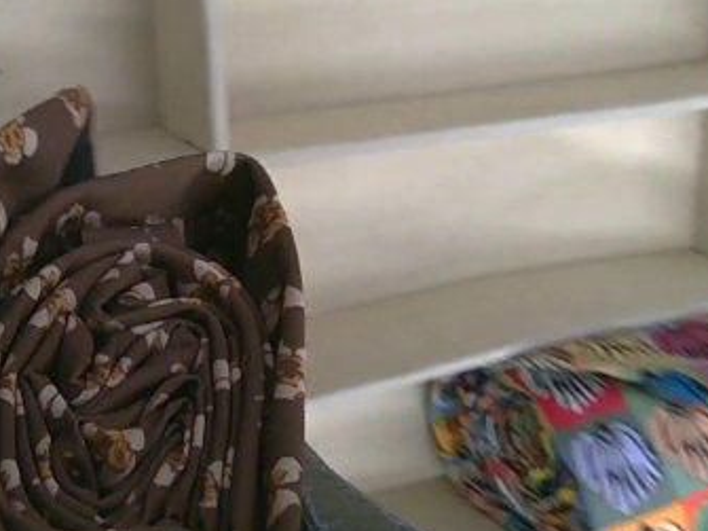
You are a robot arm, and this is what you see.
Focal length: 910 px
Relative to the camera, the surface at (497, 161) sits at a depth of 26.4 cm.
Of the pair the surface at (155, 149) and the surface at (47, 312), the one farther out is the surface at (155, 149).
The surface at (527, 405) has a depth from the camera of 23.3 cm.
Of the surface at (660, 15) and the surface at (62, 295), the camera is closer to the surface at (62, 295).
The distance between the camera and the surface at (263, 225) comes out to 12.7 cm.
